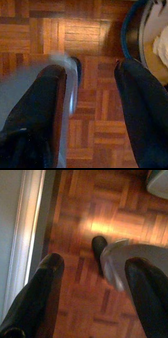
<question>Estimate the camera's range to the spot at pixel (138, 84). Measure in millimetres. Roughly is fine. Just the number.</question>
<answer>69</answer>
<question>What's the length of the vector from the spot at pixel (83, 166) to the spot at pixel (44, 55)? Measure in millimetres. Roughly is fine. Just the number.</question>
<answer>479</answer>
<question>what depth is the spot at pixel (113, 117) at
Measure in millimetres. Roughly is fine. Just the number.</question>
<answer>686</answer>
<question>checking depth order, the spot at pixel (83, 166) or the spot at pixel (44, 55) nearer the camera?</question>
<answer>spot at pixel (44, 55)</answer>
